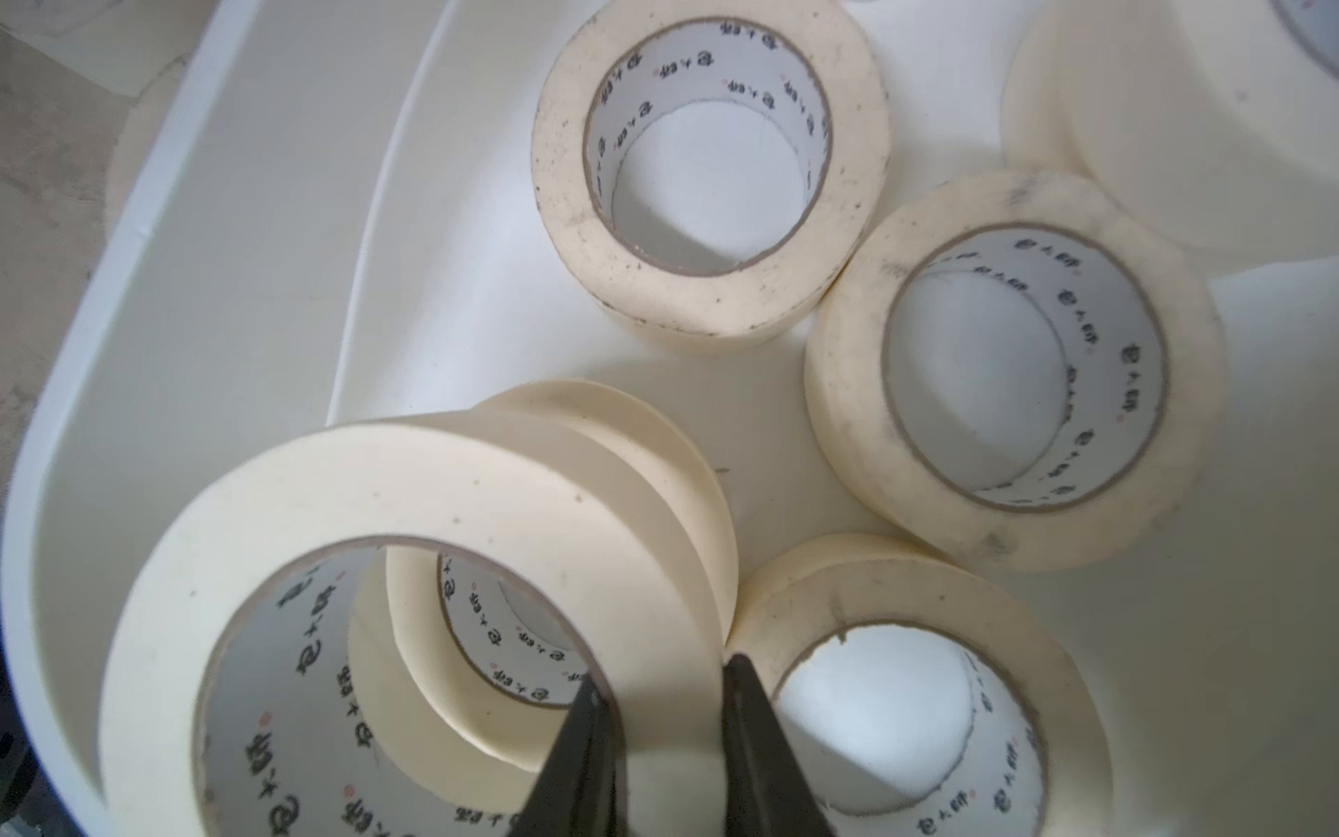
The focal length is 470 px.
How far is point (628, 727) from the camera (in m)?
0.08
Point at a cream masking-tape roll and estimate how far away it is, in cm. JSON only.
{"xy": [1025, 782], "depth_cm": 13.8}
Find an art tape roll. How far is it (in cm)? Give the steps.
Position in the image: (778, 56)
Edge pixels: (533, 175), (885, 175)
Span in the image = 885 − 533 = 352 px
Real span ≈ 11.3 cm
Depth = focal length × real span ÷ span in the image = 470 × 11.3 ÷ 352 = 15.1 cm
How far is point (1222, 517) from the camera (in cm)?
16.3
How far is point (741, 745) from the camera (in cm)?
7.2
